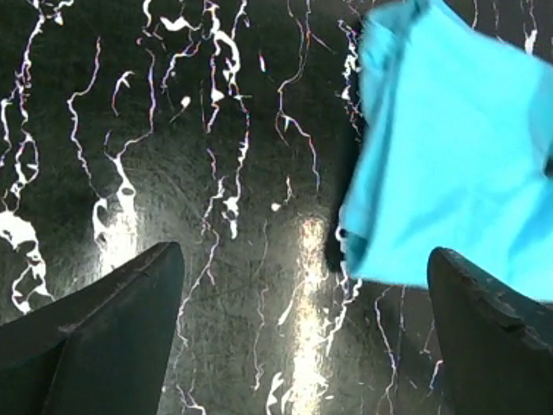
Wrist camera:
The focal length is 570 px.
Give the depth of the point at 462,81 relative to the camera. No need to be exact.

around 43 centimetres

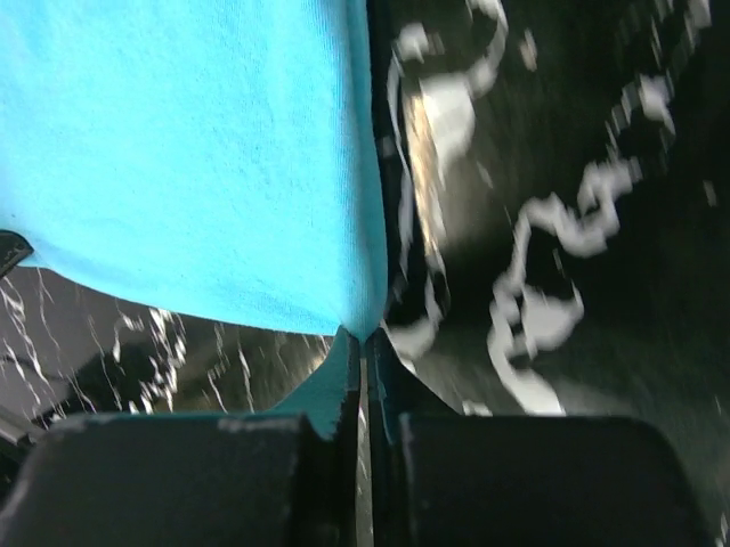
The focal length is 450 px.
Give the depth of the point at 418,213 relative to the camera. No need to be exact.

around 13 centimetres

